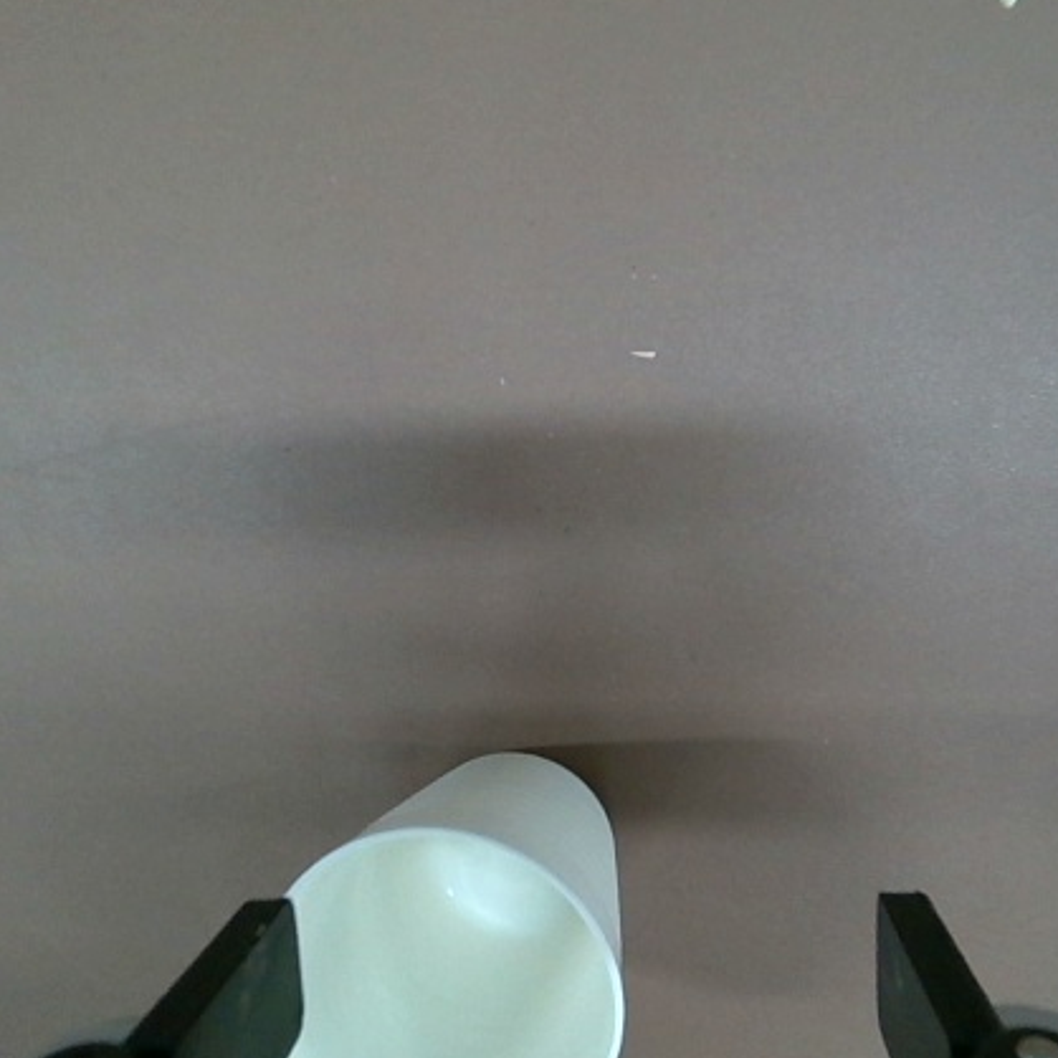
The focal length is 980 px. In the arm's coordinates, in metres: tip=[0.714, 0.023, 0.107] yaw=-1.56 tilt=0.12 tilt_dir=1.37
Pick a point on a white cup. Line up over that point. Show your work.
White cup: at (456, 930)
Where the gripper would land: (657, 732)
Gap right in the image ≈ -0.055 m
Gap up in the image ≈ -0.053 m
Image right, in the arm's axes = (cos(yaw), sin(yaw)) = (cos(-1.56), sin(-1.56)) = (0.011, -1.000)
Image up, in the arm's axes = (-sin(yaw), cos(yaw)) = (1.000, 0.011)
Move = gap right * image right + gap up * image up = -0.055 * (0.011, -1.000) + (-0.053) * (1.000, 0.011) = (-0.054, 0.054) m
New position = tip + move = (0.714, 0.023) + (-0.054, 0.054) = (0.660, 0.077) m
Length of the move = sqrt((-0.054)^2 + 0.054^2) = 0.076 m
Lined up to begin with (within 0.02 m)? 0.076 >= 0.02, so no
